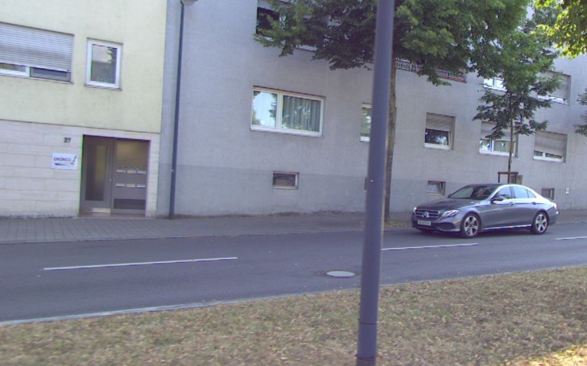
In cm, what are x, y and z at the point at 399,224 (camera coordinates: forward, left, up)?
(1606, -322, -121)

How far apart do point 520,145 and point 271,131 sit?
12521mm

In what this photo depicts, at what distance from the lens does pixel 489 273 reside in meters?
7.24

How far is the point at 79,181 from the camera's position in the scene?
16.6 meters

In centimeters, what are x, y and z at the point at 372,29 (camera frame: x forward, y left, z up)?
(349, -52, 97)

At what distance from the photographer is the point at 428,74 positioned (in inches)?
711

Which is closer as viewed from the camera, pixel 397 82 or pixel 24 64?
pixel 24 64

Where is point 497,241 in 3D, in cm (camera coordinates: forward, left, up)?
(1230, -481, -133)

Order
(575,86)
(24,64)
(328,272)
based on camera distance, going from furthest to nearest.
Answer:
(575,86) → (24,64) → (328,272)

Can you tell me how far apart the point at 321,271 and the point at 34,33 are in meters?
10.6

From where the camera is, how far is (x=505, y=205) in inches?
574

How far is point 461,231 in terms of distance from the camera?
14.3 metres

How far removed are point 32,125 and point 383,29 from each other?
43.3 ft

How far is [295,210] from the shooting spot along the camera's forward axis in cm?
1814

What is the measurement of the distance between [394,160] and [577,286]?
1417 cm

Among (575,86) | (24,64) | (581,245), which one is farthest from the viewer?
(575,86)

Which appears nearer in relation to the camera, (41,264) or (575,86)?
(41,264)

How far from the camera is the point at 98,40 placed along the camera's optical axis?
15.2 meters

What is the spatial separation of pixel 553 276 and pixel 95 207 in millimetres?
13576

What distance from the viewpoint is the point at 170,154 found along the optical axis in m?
16.0

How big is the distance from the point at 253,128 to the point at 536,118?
46.6 ft

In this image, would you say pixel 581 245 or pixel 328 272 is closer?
pixel 328 272

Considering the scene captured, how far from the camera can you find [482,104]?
66.2 ft
